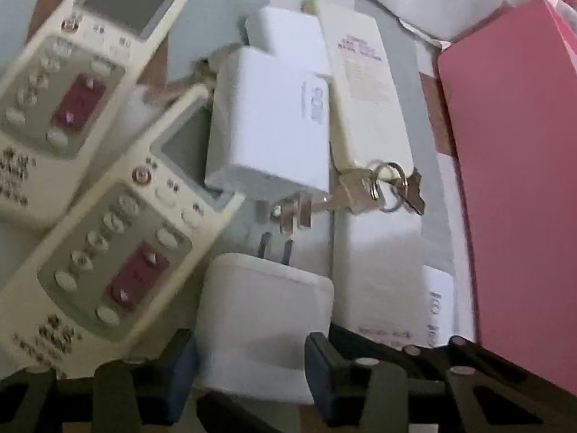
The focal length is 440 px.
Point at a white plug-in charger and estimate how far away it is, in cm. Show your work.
Pixel: (259, 308)
Edge pixels: (246, 397), (275, 262)
Apparent span = sqrt((275 - 246)^2 + (397 - 262)^2) = 138 px
Actual span ≈ 5.2 cm
Depth = focal length * actual span / apparent span = 440 * 5.2 / 138 = 16.6 cm
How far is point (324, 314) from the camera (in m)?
0.172
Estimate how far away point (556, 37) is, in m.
0.219
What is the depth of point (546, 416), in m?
0.065
